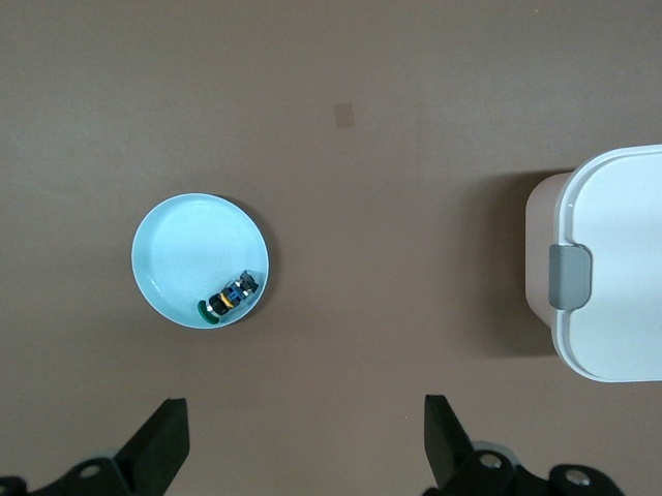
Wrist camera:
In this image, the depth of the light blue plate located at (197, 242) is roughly 54.6 cm.
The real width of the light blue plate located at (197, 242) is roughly 18.5 cm.
